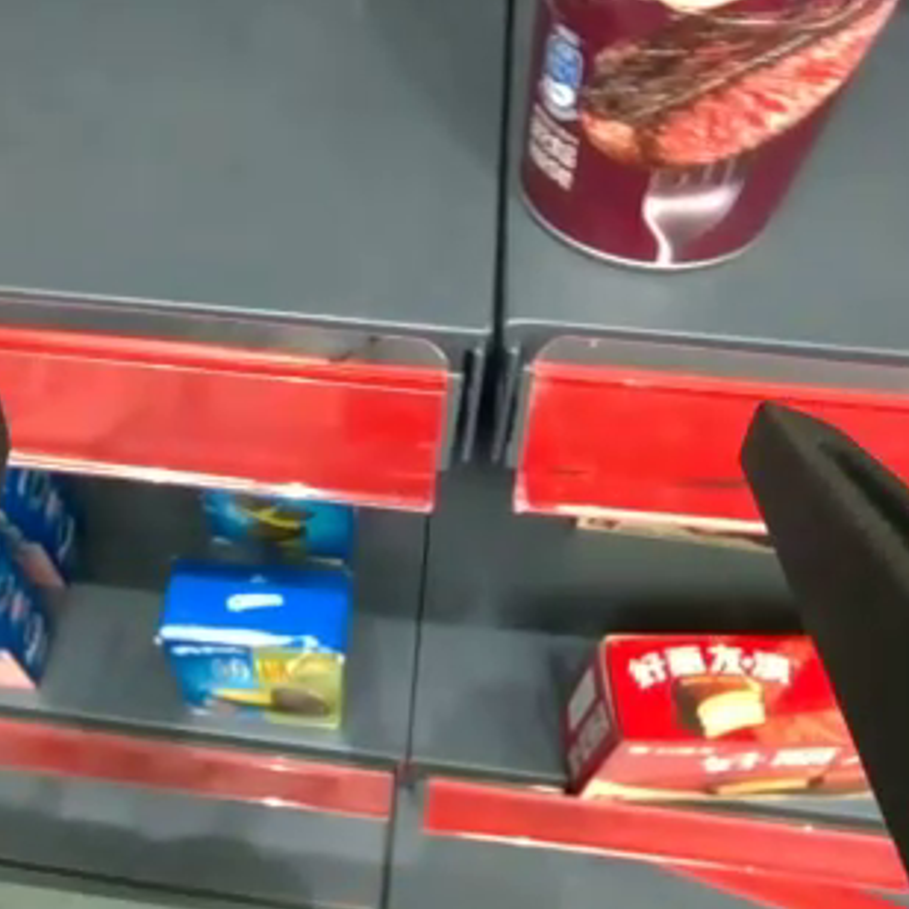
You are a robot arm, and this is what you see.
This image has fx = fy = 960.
1. How far is it from the red box at x=701, y=710 over to the red strip at x=675, y=836?
13.2 cm
2. whats closer to the camera the maroon crisp can at x=707, y=30 or the red strip at x=675, y=836
the maroon crisp can
3. Compute the depth of the blue box at x=254, y=619 in camera coordinates.
49.6 cm
4. Set the gripper width for the blue box at x=254, y=619: how wide is it?
9.8 cm
